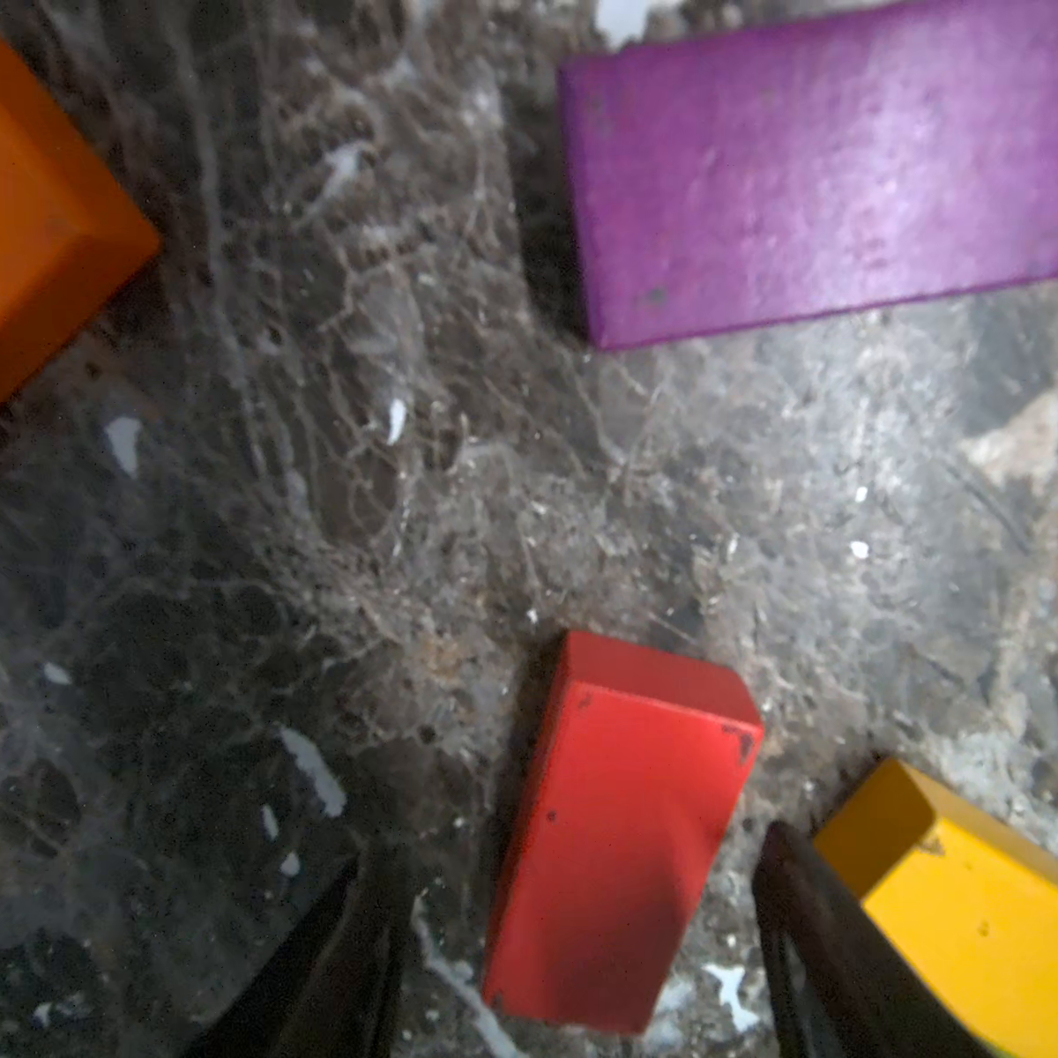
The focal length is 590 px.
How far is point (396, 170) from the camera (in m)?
0.08
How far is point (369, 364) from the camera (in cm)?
8.4
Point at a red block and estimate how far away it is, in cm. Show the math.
Location: (650, 729)
Endpoints: (519, 813), (709, 866)
Size in pixels = sqrt((709 - 519)^2 + (866 - 813)^2) = 197 px
True size ≈ 3.0 cm
Depth = focal length * true size / size in pixels = 590 * 3.0 / 197 = 9.0 cm
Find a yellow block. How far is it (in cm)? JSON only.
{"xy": [1055, 972], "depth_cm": 9.7}
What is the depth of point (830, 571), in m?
0.09
